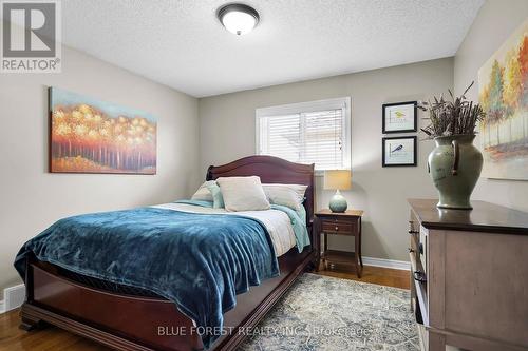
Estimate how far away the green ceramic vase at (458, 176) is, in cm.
128.5
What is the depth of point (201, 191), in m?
3.376
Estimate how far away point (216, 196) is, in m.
3.100
